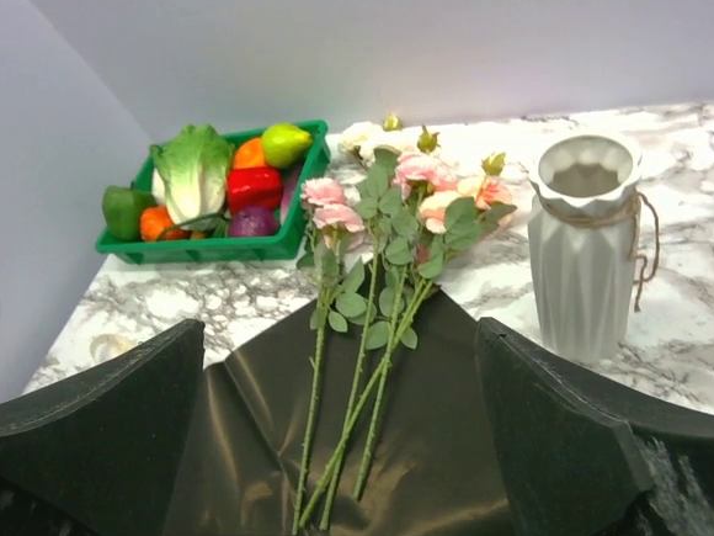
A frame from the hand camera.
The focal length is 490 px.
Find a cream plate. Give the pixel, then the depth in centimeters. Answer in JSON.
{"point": null, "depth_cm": null}
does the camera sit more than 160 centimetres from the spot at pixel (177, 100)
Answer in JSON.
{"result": false}
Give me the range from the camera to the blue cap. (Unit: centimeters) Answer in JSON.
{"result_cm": null}
